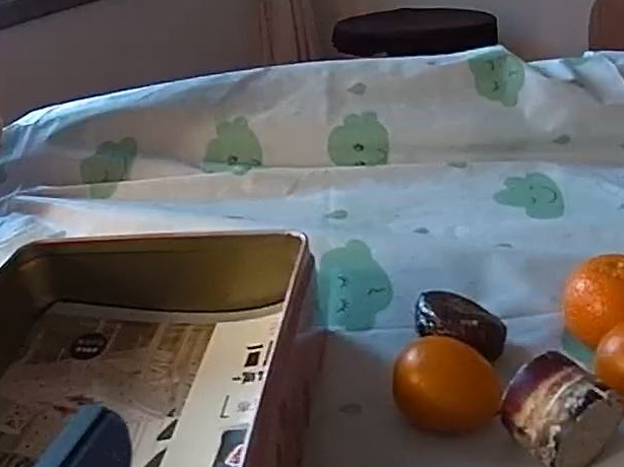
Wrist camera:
Any idea how wide the small smooth orange seen at 444,385 is? Round it. 4 centimeters
How far back from the lens is the small smooth orange seen at 444,385? Round it. 21 centimeters
